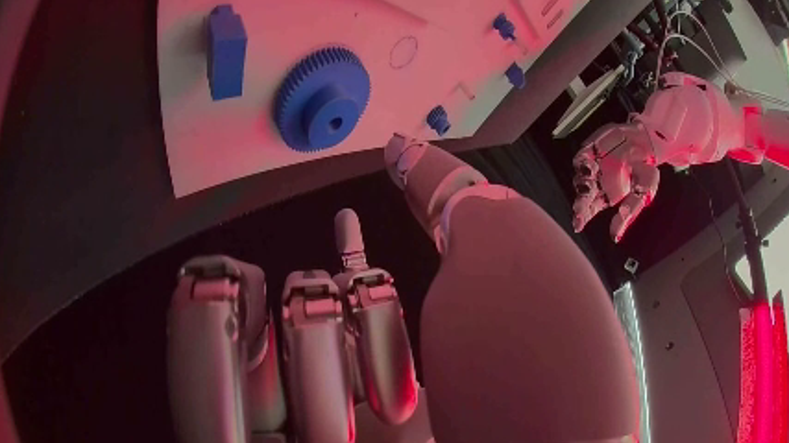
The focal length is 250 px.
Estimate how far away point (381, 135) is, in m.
0.233
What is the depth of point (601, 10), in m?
0.273
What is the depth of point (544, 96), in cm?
50.5
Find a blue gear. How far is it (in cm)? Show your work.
Position in the image: (326, 95)
Edge pixels: (284, 138), (359, 63)
Size in the image = √((359 - 284)² + (138 - 63)²) = 106 px
Physical size ≈ 5.6 cm
Distance = focal length · physical size / size in the image = 250 · 5.6 / 106 = 13.2 cm
